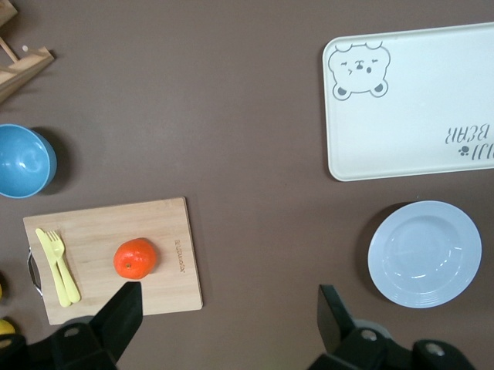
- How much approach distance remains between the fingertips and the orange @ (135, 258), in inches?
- 14.8 in
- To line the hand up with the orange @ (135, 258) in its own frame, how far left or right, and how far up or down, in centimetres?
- Left 20.0 cm, then down 10.1 cm
